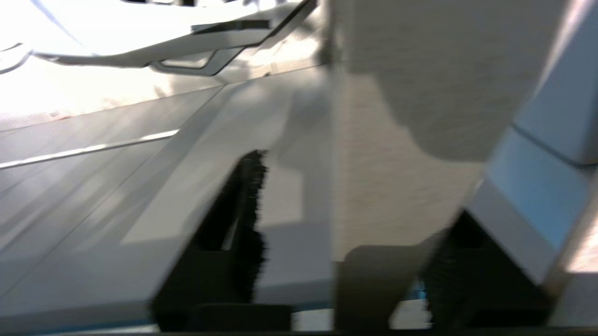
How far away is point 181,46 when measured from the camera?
2.036ft

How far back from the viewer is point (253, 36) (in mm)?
579

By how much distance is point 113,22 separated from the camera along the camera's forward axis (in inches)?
24.28

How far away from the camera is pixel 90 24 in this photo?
633mm

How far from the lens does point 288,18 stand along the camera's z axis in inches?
22.83

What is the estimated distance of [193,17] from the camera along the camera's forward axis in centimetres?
57.0

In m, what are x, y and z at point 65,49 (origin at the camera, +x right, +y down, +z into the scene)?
(-0.529, -0.272, 0.678)

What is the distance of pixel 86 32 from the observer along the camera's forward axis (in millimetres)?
647

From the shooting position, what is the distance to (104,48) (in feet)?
2.162

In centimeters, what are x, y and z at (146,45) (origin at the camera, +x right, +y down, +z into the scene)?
(-32.0, -26.0, 63.0)

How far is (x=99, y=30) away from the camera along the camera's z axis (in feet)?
2.086
